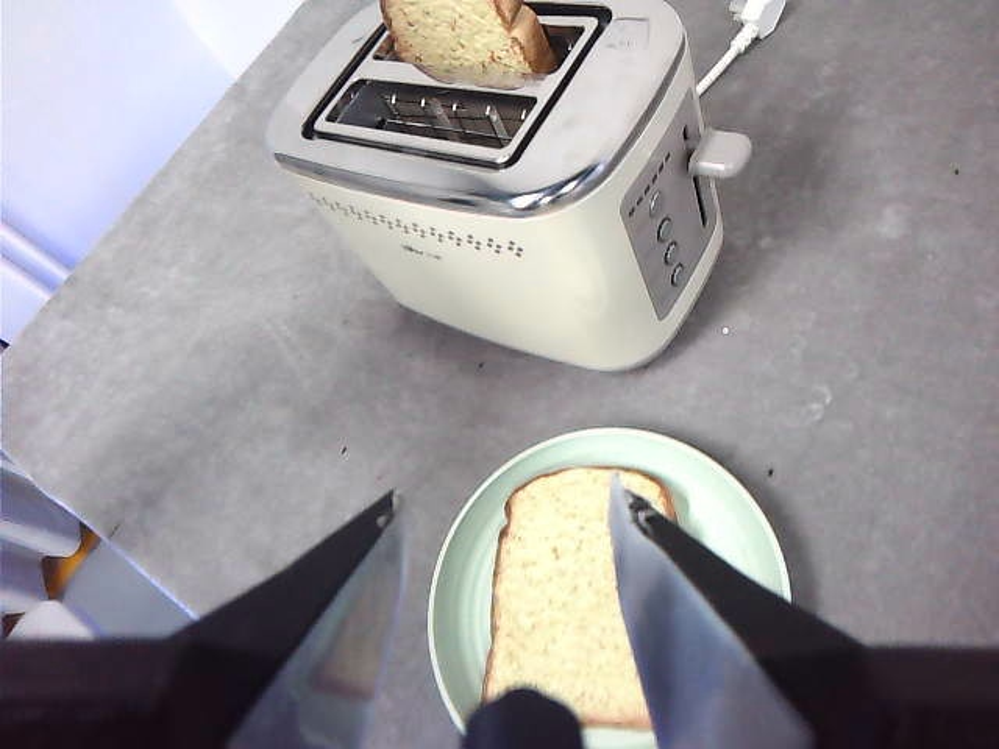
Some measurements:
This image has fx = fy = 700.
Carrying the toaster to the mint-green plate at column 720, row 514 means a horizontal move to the right in the frame.
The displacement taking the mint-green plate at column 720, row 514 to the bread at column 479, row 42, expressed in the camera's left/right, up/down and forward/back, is 0.137 metres left, 0.265 metres up and 0.009 metres back.
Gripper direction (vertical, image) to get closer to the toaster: up.
